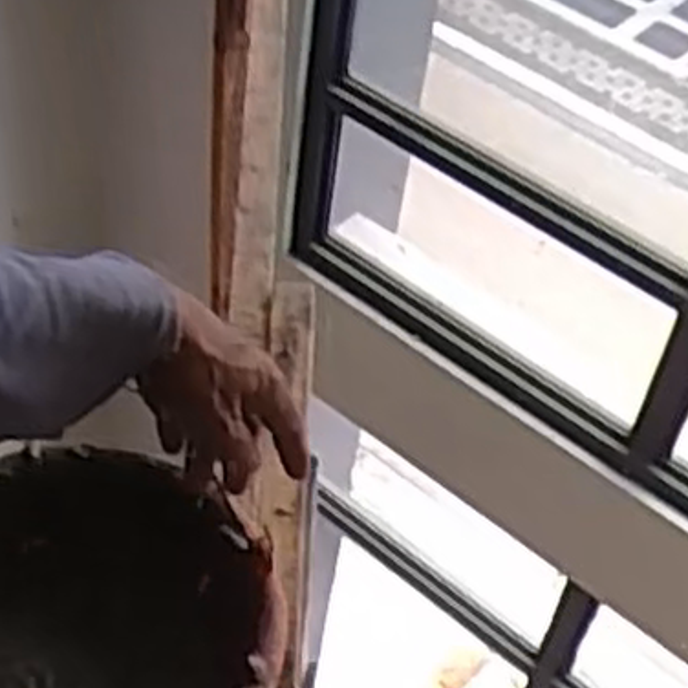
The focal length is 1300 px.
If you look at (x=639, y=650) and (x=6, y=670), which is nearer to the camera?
(x=6, y=670)

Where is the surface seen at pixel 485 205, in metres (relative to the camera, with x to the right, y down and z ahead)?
(0.235, -0.230, 2.182)

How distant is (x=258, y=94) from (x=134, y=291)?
79.4 cm

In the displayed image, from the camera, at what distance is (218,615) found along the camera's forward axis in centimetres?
79.2

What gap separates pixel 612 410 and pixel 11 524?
156.2 cm

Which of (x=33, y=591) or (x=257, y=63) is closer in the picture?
(x=33, y=591)

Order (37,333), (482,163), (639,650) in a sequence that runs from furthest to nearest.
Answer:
(639,650) > (482,163) > (37,333)

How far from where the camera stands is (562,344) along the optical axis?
2.29 m

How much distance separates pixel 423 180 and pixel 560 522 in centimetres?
72.4

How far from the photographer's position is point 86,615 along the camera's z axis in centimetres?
79.6

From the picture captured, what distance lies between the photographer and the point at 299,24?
2070mm

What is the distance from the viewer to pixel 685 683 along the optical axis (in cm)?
250.3

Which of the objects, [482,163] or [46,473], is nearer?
[46,473]

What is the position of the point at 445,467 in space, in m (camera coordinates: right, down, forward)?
(0.207, 0.252, 2.665)

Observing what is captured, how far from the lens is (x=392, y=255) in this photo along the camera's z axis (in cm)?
247.9

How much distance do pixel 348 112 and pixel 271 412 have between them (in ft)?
5.11

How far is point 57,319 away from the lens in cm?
54.8

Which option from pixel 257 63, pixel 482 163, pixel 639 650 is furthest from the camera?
pixel 639 650

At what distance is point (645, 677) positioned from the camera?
2561 mm

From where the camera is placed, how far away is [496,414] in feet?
8.31

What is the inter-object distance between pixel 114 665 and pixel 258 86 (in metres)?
0.72

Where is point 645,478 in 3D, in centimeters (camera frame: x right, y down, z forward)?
(51.5, 23.0, 225.4)

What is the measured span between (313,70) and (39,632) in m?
1.52
